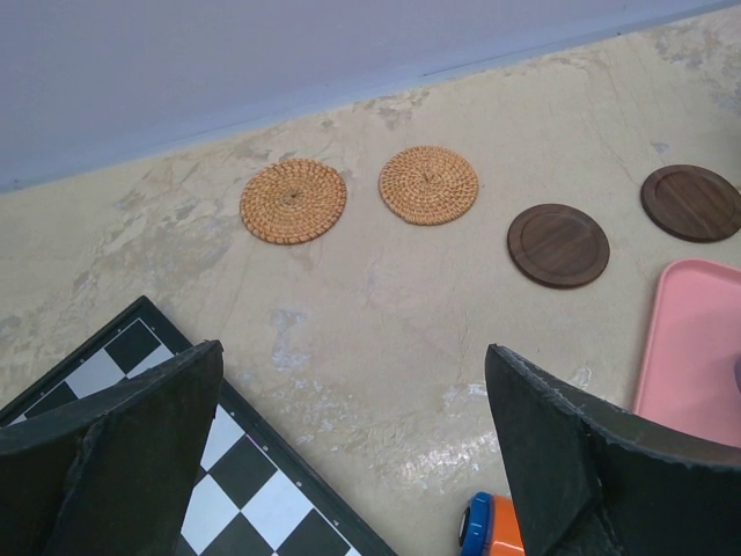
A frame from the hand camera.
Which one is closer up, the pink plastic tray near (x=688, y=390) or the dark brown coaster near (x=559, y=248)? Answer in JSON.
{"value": "pink plastic tray"}

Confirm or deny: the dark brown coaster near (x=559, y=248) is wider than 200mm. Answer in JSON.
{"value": false}

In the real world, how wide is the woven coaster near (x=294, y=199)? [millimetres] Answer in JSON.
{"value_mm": 106}

